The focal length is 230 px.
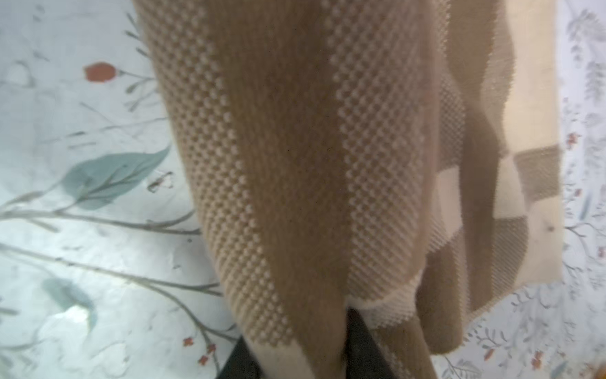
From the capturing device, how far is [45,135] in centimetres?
7.0

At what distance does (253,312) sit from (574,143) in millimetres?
275

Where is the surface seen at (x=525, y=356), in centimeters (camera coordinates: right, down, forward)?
(19.1, 13.3, 20.0)

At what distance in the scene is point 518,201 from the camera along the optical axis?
0.145 m

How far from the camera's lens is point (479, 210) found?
13.9 cm

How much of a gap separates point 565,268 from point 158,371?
0.316m

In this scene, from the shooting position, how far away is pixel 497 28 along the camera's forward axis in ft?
0.409

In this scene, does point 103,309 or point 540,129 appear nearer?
point 103,309

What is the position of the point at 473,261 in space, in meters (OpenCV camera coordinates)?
(0.106, 0.042, 0.143)

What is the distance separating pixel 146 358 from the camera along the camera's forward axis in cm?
8.9

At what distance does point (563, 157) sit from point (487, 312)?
0.433 ft

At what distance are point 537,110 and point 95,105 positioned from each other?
0.234 meters

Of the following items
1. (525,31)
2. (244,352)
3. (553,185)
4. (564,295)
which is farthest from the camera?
(564,295)

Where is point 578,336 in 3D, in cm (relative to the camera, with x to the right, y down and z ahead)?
(28.0, 13.9, 23.6)

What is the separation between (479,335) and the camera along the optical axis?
0.169m

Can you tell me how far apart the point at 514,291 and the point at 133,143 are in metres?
0.260

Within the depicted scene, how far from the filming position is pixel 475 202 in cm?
13.7

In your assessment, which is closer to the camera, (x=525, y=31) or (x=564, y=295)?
(x=525, y=31)

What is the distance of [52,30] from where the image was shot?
0.067m

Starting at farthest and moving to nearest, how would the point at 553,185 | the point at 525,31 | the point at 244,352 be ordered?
the point at 553,185, the point at 525,31, the point at 244,352

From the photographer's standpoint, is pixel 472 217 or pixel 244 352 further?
pixel 472 217

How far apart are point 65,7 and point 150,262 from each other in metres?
0.079

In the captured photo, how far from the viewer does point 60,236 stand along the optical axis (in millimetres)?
75
